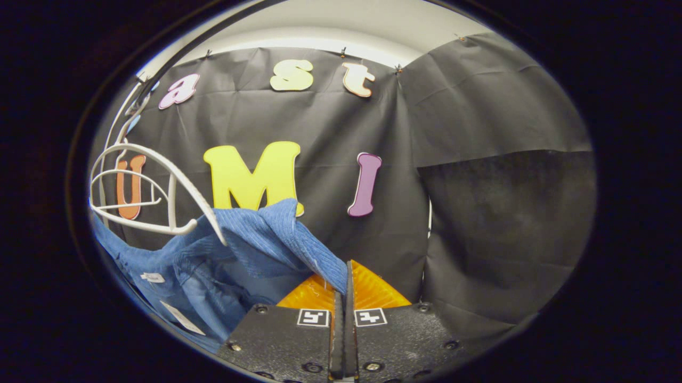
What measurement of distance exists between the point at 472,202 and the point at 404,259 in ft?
1.448

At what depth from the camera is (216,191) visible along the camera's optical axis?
17.53 inches

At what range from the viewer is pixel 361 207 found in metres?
0.651

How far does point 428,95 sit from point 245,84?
817mm

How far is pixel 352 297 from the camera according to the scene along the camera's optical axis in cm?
8.2

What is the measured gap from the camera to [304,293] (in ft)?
0.281

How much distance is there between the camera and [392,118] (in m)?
0.722

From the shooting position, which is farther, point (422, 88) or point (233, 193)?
point (422, 88)

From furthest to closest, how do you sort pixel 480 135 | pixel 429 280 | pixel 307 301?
pixel 429 280
pixel 480 135
pixel 307 301

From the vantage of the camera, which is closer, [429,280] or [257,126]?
[257,126]

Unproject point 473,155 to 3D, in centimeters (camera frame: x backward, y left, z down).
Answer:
(-46.3, -47.5, -16.6)

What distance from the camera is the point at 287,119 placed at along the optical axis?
533 millimetres

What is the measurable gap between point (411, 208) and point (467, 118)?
0.520 meters

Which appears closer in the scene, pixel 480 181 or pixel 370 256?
pixel 480 181

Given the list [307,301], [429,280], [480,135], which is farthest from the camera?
[429,280]

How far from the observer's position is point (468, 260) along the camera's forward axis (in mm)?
565

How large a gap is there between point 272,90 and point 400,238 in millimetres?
901

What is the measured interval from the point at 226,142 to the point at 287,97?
0.297 meters

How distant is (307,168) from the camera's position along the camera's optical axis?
0.568m

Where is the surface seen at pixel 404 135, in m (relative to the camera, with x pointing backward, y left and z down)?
(-0.731, -0.297, -0.326)

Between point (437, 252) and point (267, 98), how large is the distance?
1095 millimetres

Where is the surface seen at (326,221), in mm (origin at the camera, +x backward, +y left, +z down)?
(-595, 54, 100)

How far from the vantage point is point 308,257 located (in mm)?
103
